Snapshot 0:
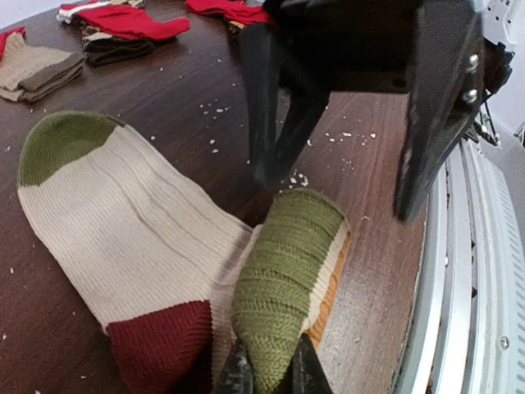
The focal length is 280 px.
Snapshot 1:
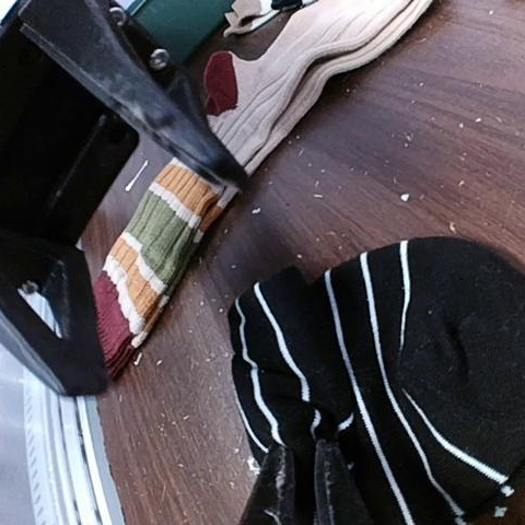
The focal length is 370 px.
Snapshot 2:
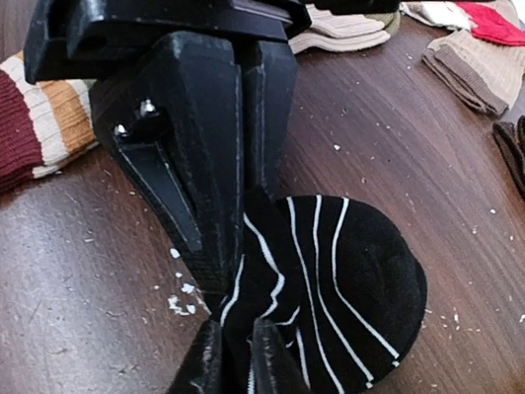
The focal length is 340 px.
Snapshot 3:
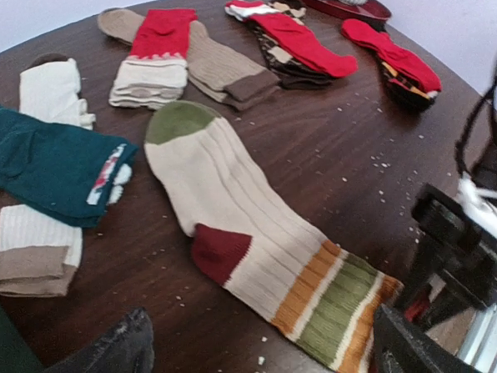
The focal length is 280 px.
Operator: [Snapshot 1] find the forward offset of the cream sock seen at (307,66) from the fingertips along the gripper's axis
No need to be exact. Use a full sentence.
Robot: The remaining forward travel before the fingers are even with the cream sock seen at (307,66) is 0.13 m.
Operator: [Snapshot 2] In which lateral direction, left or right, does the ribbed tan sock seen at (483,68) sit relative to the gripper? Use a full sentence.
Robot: In the photo, the ribbed tan sock seen at (483,68) is found to the right of the gripper.
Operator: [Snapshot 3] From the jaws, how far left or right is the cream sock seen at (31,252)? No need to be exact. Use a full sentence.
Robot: The off-center distance of the cream sock seen at (31,252) from the gripper centerline is 0.18 m to the left.
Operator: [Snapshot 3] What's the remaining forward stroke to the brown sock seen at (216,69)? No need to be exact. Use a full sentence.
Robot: The remaining forward travel before the fingers are even with the brown sock seen at (216,69) is 0.28 m.
